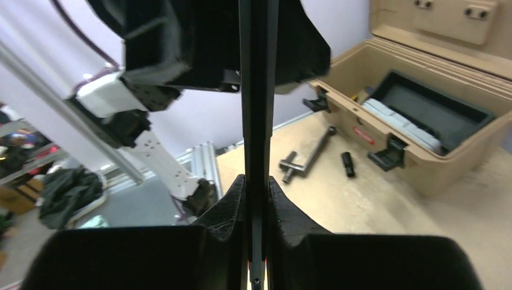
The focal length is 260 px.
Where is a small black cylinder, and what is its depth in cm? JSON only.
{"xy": [345, 155], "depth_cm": 71.9}
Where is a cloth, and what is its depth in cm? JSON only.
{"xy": [72, 188], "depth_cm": 87.6}
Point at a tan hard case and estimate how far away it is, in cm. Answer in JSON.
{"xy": [447, 46], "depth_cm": 61.7}
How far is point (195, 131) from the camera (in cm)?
93.5
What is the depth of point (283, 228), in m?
0.079
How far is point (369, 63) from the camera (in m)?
0.805
